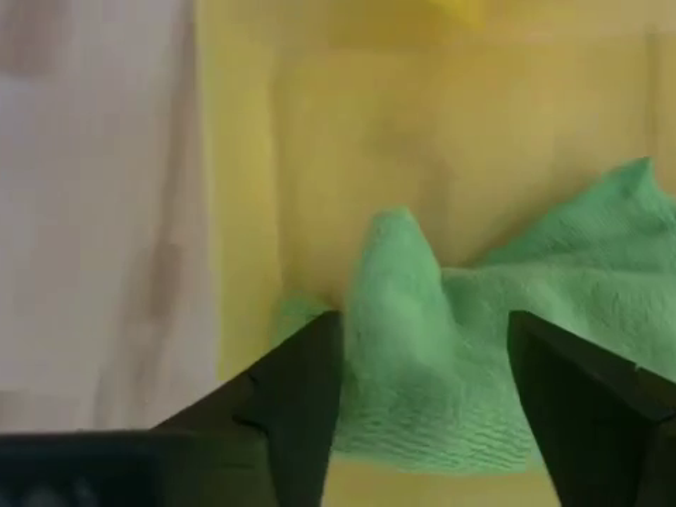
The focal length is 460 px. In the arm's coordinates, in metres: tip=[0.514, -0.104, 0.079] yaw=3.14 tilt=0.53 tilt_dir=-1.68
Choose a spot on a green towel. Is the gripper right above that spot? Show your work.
Green towel: pixel (664, 286)
Where the gripper would land: (425, 331)
Error right in the picture: about 0.087 m
Error up in the picture: about 0.016 m
Picture right, in the arm's axes = (cos(yaw), sin(yaw)) = (cos(3.14), sin(3.14)) = (-1.000, 0.002)
Picture up, in the arm's axes = (-sin(yaw), cos(yaw)) = (-0.002, -1.000)
Move = error right * picture right + error up * picture up = 0.087 * (-1.000, 0.002) + 0.016 * (-0.002, -1.000) = (-0.087, -0.016) m
Goal = tip + move = (0.514, -0.104) + (-0.087, -0.016) = (0.427, -0.120) m
Length of the move = sqrt((-0.087)^2 + (-0.016)^2) = 0.088 m
Lined up (within 0.02 m)? 0.088 >= 0.02, so no
